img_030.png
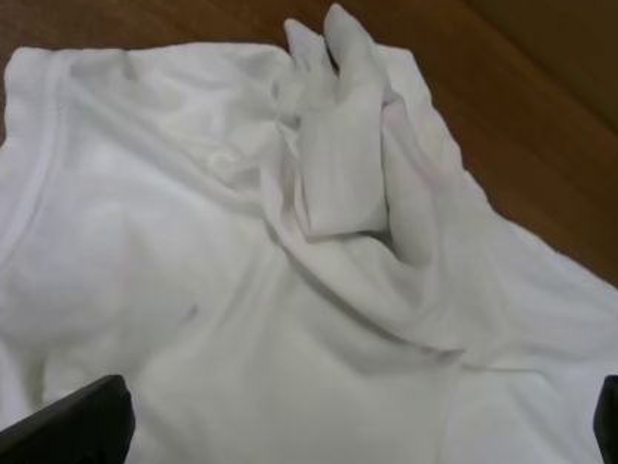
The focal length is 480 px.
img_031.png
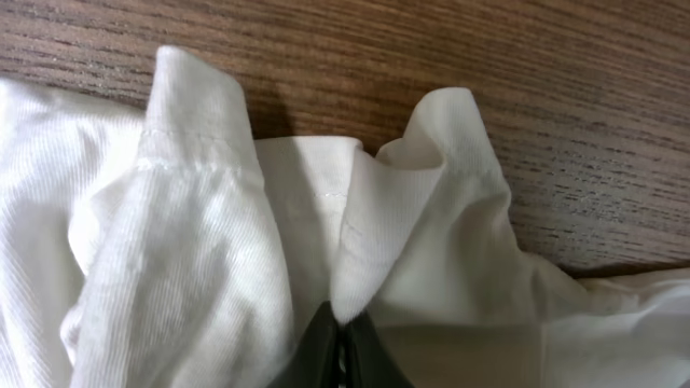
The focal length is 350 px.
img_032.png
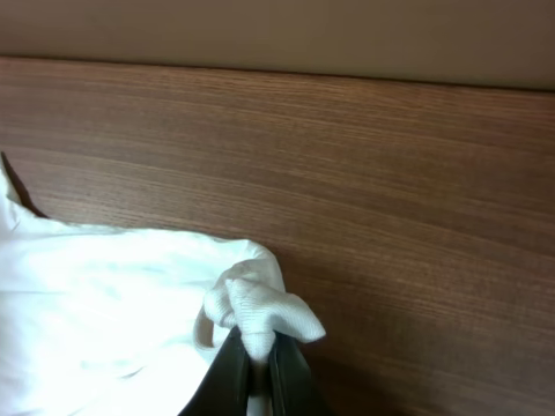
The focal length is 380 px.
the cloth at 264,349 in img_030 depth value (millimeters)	208
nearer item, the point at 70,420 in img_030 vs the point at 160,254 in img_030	point at 70,420 in img_030
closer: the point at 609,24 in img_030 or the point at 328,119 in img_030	point at 328,119 in img_030
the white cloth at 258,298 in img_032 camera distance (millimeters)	93
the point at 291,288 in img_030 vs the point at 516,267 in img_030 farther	point at 516,267 in img_030
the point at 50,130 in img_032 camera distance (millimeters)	347
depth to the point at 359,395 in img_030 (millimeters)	222
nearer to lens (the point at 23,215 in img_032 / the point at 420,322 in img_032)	point at 420,322 in img_032
